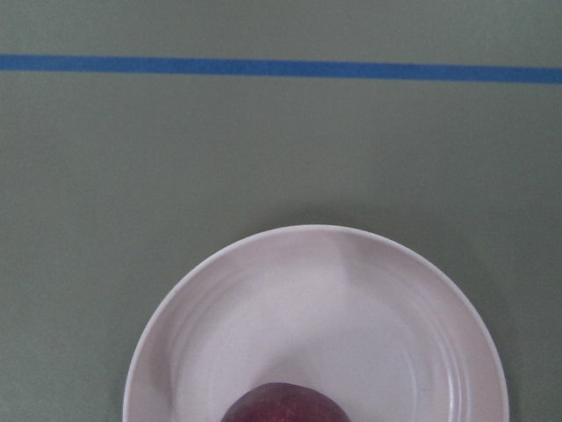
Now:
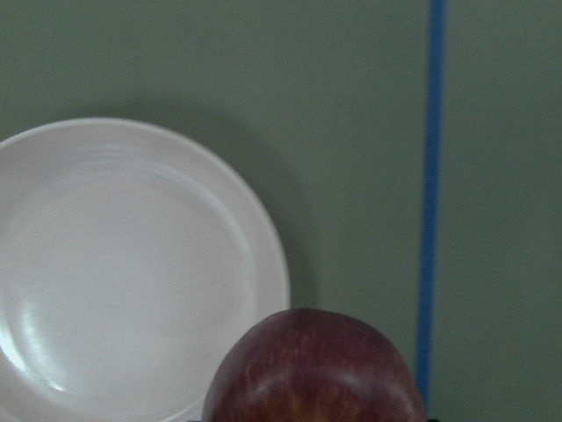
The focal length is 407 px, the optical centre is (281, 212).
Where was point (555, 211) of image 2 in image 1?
out of view
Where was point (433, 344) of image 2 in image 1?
out of view
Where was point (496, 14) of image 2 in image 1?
out of view
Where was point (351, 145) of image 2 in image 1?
out of view
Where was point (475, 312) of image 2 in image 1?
out of view
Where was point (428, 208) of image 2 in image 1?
out of view
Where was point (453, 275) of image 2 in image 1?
out of view
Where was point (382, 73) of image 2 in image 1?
out of view
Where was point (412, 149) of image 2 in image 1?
out of view
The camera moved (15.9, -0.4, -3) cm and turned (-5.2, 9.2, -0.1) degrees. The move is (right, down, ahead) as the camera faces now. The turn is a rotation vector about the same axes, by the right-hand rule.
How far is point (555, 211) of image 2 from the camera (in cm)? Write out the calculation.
Same point in image 1: out of view, so can't triangulate
Depth ~ 29.4 cm
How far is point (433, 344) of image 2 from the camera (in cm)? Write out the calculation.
Same point in image 1: out of view, so can't triangulate
Depth ~ 28.6 cm
